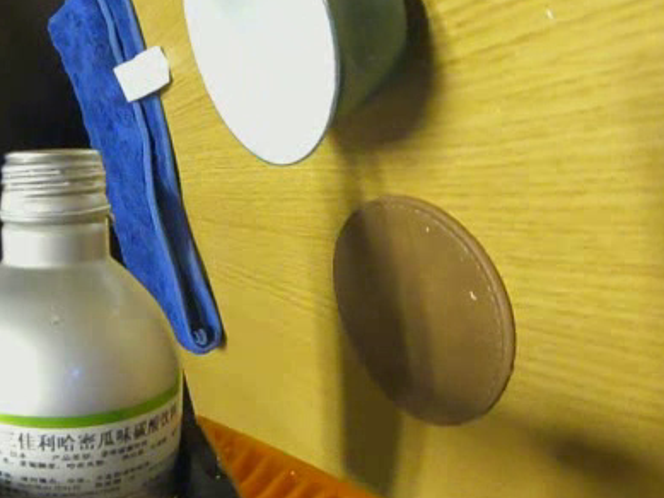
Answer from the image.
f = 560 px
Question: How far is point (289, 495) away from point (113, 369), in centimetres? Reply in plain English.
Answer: The actual distance between point (289, 495) and point (113, 369) is close to 5.0 centimetres.

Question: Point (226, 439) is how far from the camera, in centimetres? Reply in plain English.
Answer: Point (226, 439) sits 12.8 centimetres from the camera.

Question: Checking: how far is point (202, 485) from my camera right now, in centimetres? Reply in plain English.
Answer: The estimated depth of point (202, 485) from the camera is 11.4 centimetres.

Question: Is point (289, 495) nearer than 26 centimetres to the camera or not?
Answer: Yes

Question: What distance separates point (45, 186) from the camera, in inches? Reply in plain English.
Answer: In this image, the depth of point (45, 186) is roughly 4.0 inches.

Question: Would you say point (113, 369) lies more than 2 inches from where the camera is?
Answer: Yes

